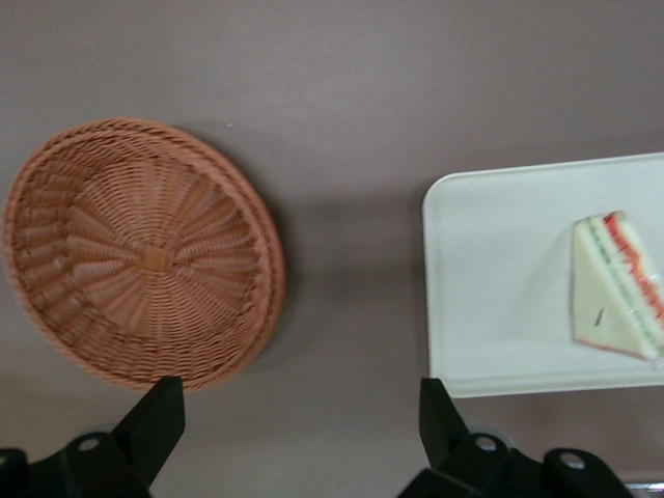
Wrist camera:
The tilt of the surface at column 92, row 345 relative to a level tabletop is 57 deg.
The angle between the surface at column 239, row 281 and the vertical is 87 deg.
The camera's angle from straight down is 16 deg.
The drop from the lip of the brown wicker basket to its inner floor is 4.6cm.
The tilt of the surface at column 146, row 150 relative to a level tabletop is 62 deg.
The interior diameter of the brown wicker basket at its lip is 27.0cm.
